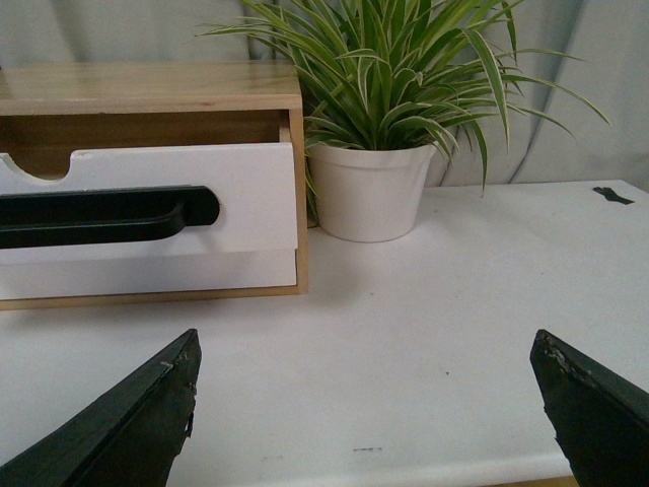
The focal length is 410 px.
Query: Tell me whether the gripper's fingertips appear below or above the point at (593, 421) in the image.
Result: Above.
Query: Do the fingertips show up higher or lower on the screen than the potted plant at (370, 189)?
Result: Lower.
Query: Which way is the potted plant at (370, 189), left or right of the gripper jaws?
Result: Right.
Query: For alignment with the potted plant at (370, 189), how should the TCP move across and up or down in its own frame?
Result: Right: 0.046 m, down: 0.115 m.
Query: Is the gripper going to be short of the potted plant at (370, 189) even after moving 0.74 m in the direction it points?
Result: Nope.
